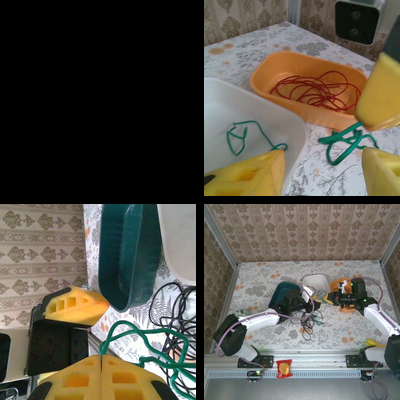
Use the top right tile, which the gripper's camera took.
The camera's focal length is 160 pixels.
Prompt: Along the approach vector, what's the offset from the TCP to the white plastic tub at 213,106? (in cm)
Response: 20.5

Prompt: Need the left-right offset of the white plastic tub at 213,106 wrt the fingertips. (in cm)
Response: left 21.7

